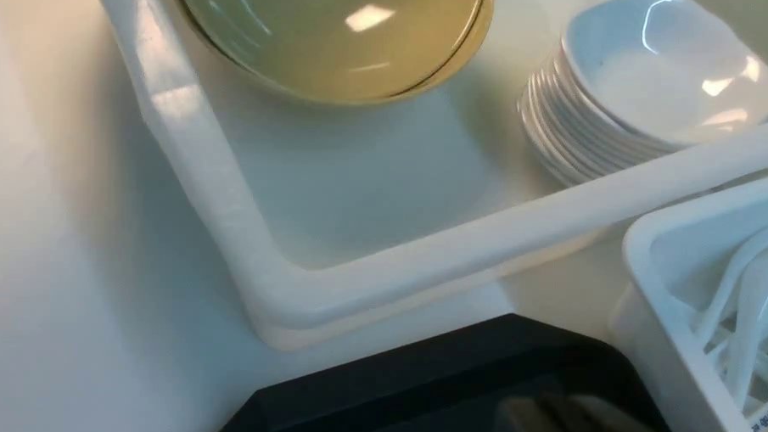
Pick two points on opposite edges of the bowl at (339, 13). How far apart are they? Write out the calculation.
Actual span ≈ 18.5 cm
Edges: (192, 19), (477, 19)
Apparent span = 477 - 192 = 285 px
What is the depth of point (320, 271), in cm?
34.5
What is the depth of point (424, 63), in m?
0.50
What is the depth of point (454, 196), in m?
0.54
